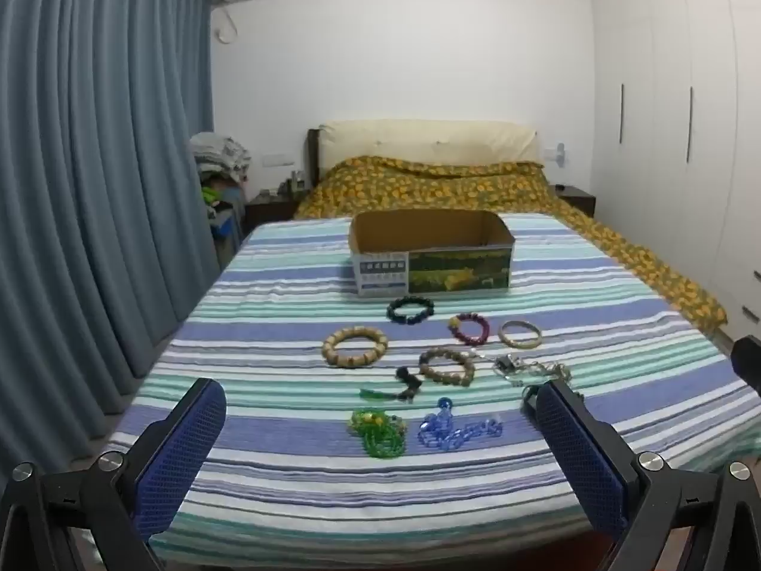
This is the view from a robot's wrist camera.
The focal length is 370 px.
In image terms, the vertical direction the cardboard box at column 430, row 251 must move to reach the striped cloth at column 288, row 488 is down.
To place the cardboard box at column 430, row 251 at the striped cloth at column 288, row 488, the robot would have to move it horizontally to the left in the image.
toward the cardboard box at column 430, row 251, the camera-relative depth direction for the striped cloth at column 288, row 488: farther
